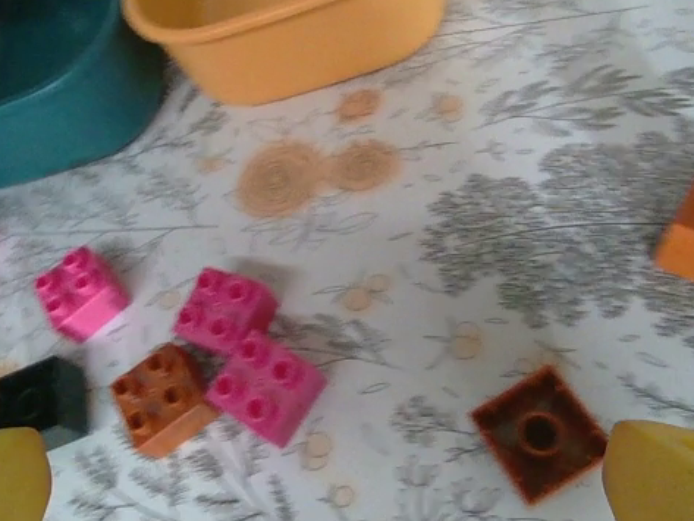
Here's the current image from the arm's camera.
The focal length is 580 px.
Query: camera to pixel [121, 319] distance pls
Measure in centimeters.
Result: 26.5 cm
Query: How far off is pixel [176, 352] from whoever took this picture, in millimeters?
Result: 227 mm
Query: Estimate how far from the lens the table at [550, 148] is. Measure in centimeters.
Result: 25.1 cm
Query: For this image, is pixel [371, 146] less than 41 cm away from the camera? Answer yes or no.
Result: yes
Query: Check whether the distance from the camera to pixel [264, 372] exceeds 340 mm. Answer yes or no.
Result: no
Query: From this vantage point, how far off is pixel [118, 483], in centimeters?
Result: 22.9 cm
